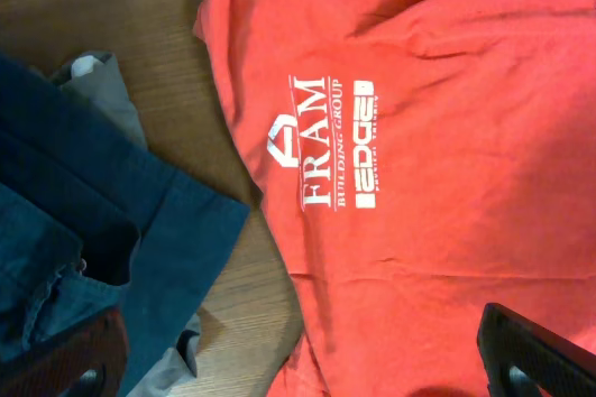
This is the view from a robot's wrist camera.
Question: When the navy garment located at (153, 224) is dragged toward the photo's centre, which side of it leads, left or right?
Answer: right

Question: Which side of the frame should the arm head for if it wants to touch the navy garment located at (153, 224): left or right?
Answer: left

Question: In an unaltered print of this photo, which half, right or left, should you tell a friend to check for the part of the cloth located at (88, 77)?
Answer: left

